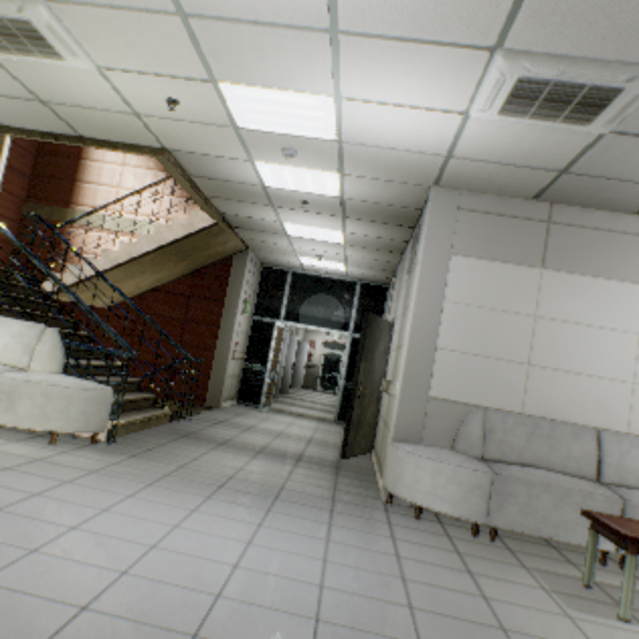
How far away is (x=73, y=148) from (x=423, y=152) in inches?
392

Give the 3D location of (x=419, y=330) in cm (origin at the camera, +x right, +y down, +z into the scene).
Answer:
(101, 9, 680)

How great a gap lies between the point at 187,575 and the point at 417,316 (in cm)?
400

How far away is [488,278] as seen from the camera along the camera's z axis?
22.4 feet

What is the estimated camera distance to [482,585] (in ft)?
14.6

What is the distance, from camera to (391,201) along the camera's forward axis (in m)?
7.77

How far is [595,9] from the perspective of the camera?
3402mm

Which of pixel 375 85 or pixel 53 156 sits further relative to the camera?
pixel 53 156

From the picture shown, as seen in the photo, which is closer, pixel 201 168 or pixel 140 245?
pixel 201 168

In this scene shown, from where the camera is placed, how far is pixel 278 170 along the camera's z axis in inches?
286

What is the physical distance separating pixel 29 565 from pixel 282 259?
11075 millimetres

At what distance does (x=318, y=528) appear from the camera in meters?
5.03

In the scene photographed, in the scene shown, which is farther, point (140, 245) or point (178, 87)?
point (140, 245)

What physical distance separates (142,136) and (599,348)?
5.22 metres

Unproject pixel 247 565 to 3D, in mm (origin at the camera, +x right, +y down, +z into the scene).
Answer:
(-436, 1425, 3846)

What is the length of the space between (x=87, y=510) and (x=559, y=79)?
13.5ft

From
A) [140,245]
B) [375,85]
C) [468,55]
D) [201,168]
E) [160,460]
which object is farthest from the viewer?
[140,245]

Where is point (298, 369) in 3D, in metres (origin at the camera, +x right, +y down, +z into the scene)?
(-1.01, 2.04, 27.77)

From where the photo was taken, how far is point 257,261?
14513 millimetres

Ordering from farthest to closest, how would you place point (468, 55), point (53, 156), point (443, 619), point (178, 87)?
point (53, 156)
point (178, 87)
point (468, 55)
point (443, 619)

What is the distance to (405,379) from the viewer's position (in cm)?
677

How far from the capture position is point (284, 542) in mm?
4459

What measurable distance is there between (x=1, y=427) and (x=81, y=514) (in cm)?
234
